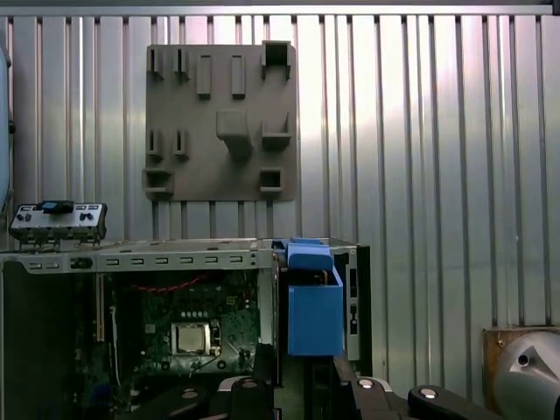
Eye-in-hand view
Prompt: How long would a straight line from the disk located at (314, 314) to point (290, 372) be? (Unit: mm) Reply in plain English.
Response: Around 26 mm, point to point.

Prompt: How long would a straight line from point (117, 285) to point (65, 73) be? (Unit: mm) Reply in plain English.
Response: Around 311 mm, point to point.

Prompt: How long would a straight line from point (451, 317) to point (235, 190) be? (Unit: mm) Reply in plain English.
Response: Around 354 mm, point to point.

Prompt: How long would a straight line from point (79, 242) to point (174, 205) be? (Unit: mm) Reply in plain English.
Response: Around 146 mm, point to point.

